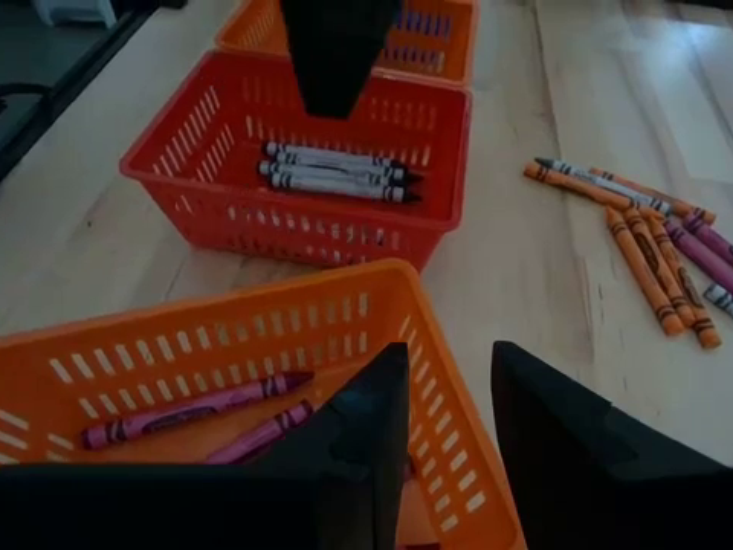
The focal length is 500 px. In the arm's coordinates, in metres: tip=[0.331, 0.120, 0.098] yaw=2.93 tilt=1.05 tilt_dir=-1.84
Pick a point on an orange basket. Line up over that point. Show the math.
Orange basket: at (57, 379)
Going straight down, the gripper lands at: (397, 505)
Gap right in the image ≈ -0.127 m
Gap up in the image ≈ 0.029 m
Image right, in the arm's axes = (cos(yaw), sin(yaw)) = (cos(2.93), sin(2.93)) = (-0.978, 0.210)
Image up, in the arm's axes = (-sin(yaw), cos(yaw)) = (-0.210, -0.978)
Move = gap right × image right + gap up × image up = -0.127 × (-0.978, 0.210) + 0.029 × (-0.210, -0.978) = (0.118, -0.055) m
Goal = tip + move = (0.331, 0.120) + (0.118, -0.055) = (0.449, 0.065) m
Length of the move = √(0.118² + (-0.055)²) = 0.130 m
Lined up already (within 0.02 m)? 0.130 ≥ 0.02, so no
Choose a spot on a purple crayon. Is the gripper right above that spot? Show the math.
Purple crayon: at (122, 430)
Going straight down, the gripper lands at: (397, 505)
Gap right in the image ≈ -0.110 m
Gap up in the image ≈ 0.022 m
Image right, in the arm's axes = (cos(yaw), sin(yaw)) = (cos(2.93), sin(2.93)) = (-0.978, 0.210)
Image up, in the arm's axes = (-sin(yaw), cos(yaw)) = (-0.210, -0.978)
Move = gap right × image right + gap up × image up = -0.110 × (-0.978, 0.210) + 0.022 × (-0.210, -0.978) = (0.103, -0.045) m
Goal = tip + move = (0.331, 0.120) + (0.103, -0.045) = (0.434, 0.075) m
Length of the move = √(0.103² + (-0.045)²) = 0.112 m
Lined up (within 0.02 m)? 0.112 ≥ 0.02, so no
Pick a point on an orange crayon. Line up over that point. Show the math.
Orange crayon: at (672, 326)
Going straight down, the gripper lands at: (397, 505)
Gap right in the image ≈ 0.143 m
Gap up in the image ≈ 0.090 m
Image right, in the arm's axes = (cos(yaw), sin(yaw)) = (cos(2.93), sin(2.93)) = (-0.978, 0.210)
Image up, in the arm's axes = (-sin(yaw), cos(yaw)) = (-0.210, -0.978)
Move = gap right × image right + gap up × image up = 0.143 × (-0.978, 0.210) + 0.090 × (-0.210, -0.978) = (-0.159, -0.058) m
Goal = tip + move = (0.331, 0.120) + (-0.159, -0.058) = (0.172, 0.062) m
Length of the move = √((-0.159)² + (-0.058)²) = 0.169 m
Lined up already (within 0.02 m)? 0.169 ≥ 0.02, so no
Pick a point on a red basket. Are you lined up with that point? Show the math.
Red basket: at (234, 107)
Going straight down, the gripper lands at: (397, 505)
Gap right in the image ≈ -0.105 m
Gap up in the image ≈ 0.216 m
Image right, in the arm's axes = (cos(yaw), sin(yaw)) = (cos(2.93), sin(2.93)) = (-0.978, 0.210)
Image up, in the arm's axes = (-sin(yaw), cos(yaw)) = (-0.210, -0.978)
Move = gap right × image right + gap up × image up = -0.105 × (-0.978, 0.210) + 0.216 × (-0.210, -0.978) = (0.057, -0.233) m
Goal = tip + move = (0.331, 0.120) + (0.057, -0.233) = (0.388, -0.113) m
Length of the move = √(0.057² + (-0.233)²) = 0.240 m
Lined up (within 0.02 m)? 0.240 ≥ 0.02, so no
